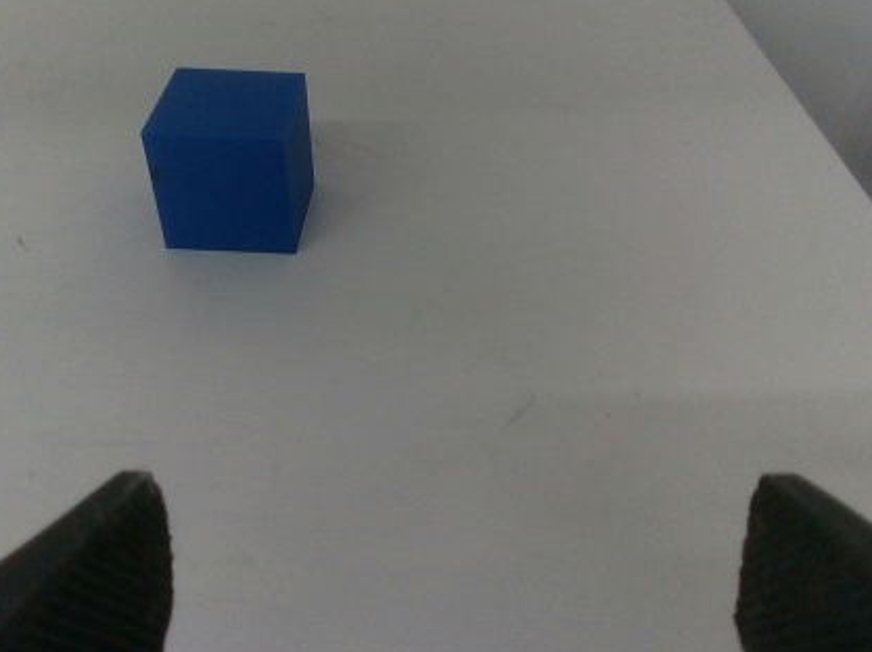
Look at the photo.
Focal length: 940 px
How far should the hand move laterally to line up with the blue cube at x=226, y=136? I need it in millimeters. Format: JSON Use signs: + is right.
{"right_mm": -71}
Up or down, and how much, to bring the fingers in line with the blue cube at x=226, y=136 in the wrist camera picture? I need it in millimeters. Format: JSON Positive means down.
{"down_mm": -7}
How far past the fingertips, in the pointing direction, is the blue cube at x=226, y=136? I need it in millimeters. Format: JSON
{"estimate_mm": 230}
